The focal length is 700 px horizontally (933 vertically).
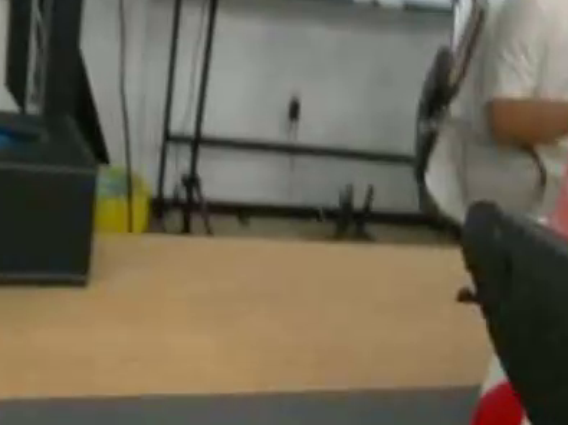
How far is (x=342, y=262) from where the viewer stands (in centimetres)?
85.7

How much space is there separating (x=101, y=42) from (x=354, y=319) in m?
2.488

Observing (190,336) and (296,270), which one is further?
(296,270)

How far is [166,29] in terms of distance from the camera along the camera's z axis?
3.097 meters

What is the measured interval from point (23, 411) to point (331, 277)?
16.12 inches

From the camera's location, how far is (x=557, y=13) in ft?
7.525

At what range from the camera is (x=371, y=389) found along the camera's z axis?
62.7 centimetres

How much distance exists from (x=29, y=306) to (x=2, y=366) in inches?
3.30

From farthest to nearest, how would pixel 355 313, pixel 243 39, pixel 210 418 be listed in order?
pixel 243 39 → pixel 355 313 → pixel 210 418

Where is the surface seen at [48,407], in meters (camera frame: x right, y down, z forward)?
(-0.171, 0.107, 0.488)

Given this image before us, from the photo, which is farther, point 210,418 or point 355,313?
point 355,313

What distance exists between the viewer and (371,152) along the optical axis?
12.477 ft

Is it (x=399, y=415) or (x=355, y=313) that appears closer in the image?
(x=399, y=415)

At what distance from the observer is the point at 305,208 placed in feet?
12.023

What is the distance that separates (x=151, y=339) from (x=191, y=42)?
8.736ft

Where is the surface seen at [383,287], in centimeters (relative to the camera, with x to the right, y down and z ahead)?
(10.6, 6.4, 82.0)

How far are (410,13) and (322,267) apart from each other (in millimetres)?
2995

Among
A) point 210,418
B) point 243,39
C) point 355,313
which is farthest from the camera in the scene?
point 243,39

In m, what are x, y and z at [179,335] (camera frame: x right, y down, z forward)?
(-0.094, 0.083, 0.621)

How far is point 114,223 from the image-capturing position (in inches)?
39.94

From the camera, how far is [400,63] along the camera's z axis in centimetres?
374.1

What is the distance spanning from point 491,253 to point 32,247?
544 millimetres

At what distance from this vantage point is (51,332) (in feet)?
1.869
